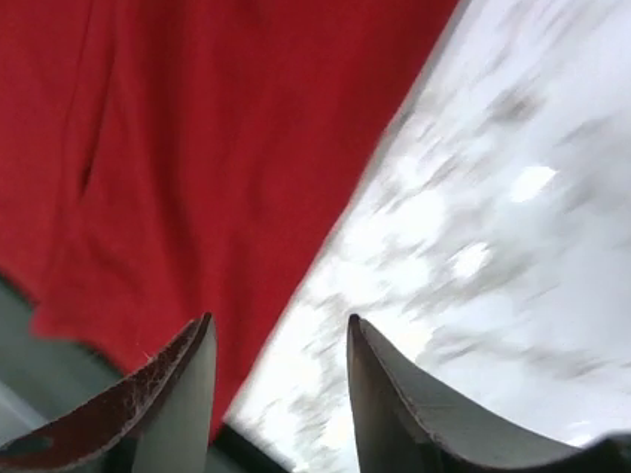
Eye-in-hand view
Comparing the point at (442, 394) with the point at (313, 85), the nearer to the camera is the point at (442, 394).
Taking depth into account, the point at (247, 106) and the point at (112, 200) are 0.099 meters apart.
The photo places the point at (247, 106) at a depth of 0.212 meters.
The range from the camera to the point at (368, 271) is 0.231 meters.
The photo places the point at (301, 385) at a depth of 0.282 meters.
